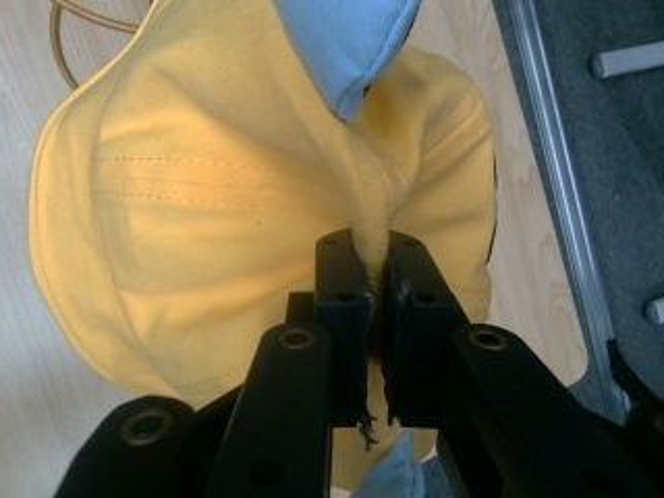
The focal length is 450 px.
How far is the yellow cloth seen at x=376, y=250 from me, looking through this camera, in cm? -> 10.2
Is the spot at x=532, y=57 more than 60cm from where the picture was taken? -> yes
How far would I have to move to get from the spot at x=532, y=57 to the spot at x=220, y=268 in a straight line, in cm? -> 135.6
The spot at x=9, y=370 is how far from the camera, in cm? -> 34.5
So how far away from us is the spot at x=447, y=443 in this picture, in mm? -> 78
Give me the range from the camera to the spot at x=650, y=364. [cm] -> 138.3
